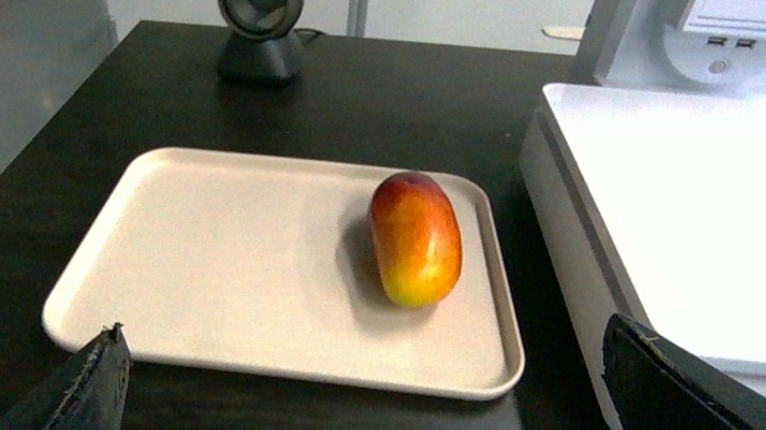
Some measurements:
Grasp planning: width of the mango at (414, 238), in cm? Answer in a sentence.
The mango at (414, 238) is roughly 5.8 cm across.
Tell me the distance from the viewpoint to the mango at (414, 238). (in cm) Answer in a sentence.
From the lens, the mango at (414, 238) is about 38.1 cm away.
